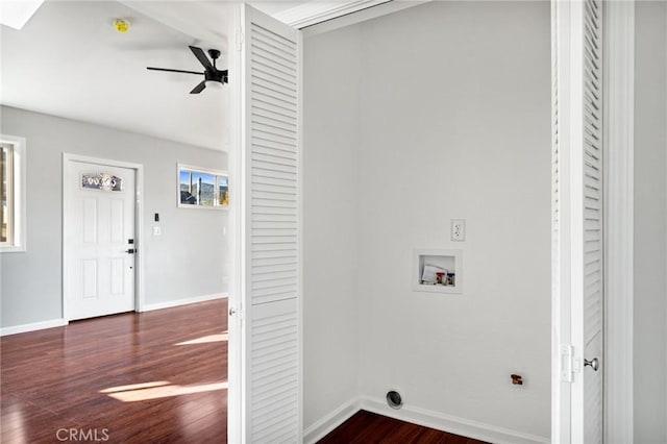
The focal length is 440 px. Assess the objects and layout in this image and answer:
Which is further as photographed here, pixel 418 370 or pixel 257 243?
pixel 418 370

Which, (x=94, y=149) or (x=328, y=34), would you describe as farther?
(x=94, y=149)

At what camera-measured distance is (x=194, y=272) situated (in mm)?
6969

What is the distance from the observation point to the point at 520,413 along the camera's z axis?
92.7 inches

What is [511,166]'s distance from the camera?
2.38 meters

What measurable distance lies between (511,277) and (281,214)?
1.29 metres

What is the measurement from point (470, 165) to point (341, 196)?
791 mm

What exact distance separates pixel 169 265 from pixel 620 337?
240 inches

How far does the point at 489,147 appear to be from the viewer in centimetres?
244

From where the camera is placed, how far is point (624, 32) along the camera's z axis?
1564 millimetres

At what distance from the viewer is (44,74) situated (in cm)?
387

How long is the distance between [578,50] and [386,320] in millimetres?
1959

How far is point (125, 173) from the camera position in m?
6.05

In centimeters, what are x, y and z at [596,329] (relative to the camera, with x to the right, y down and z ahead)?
(90, 37, 149)

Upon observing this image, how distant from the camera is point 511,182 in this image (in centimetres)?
237

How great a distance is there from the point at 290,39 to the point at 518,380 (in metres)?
2.13

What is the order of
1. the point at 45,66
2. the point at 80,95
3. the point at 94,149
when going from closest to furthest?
the point at 45,66, the point at 80,95, the point at 94,149

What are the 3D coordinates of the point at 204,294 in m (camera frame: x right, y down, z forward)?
(-2.12, 1.19, 7.17)

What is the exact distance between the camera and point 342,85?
273cm

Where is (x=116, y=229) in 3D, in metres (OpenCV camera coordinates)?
(-2.97, 0.11, 5.95)

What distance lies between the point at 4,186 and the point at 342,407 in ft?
15.1

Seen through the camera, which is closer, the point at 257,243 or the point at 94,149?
the point at 257,243

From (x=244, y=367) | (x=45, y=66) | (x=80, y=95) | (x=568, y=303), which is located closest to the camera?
(x=568, y=303)
